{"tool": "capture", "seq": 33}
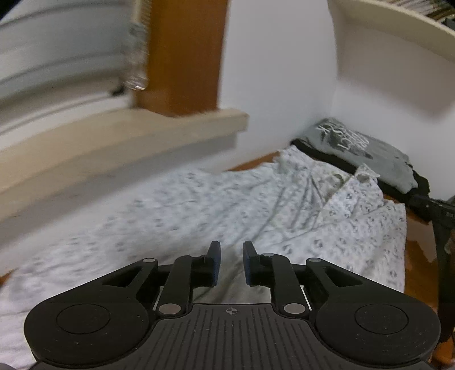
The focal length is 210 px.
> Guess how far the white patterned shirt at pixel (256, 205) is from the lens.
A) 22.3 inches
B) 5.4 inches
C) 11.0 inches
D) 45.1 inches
C
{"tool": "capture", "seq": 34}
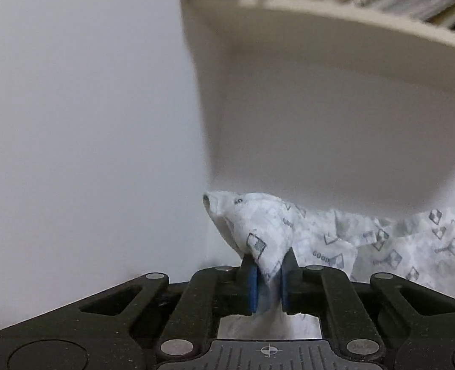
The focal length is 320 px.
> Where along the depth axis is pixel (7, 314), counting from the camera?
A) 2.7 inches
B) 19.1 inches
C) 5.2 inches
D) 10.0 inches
C
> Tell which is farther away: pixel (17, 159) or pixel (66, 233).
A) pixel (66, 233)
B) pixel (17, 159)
A
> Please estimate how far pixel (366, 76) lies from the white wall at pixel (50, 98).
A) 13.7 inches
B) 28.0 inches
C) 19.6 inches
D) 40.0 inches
C
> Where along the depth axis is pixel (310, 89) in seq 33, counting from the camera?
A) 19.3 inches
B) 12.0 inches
A
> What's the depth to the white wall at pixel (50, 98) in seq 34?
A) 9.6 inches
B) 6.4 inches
B
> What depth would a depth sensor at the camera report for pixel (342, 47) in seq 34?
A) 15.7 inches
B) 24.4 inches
A
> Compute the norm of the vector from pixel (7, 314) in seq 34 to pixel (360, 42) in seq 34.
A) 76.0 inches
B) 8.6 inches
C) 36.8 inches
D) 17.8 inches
D
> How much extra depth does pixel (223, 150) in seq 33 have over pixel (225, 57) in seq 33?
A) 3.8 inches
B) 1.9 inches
A
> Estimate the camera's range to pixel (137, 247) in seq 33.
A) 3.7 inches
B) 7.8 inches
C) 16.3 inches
B
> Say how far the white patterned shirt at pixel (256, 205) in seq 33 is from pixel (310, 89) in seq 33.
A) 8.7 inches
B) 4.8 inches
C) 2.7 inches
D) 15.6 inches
D
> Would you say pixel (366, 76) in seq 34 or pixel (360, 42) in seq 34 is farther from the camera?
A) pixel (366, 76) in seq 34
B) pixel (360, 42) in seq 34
A
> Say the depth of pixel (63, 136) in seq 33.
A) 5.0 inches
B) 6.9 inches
B
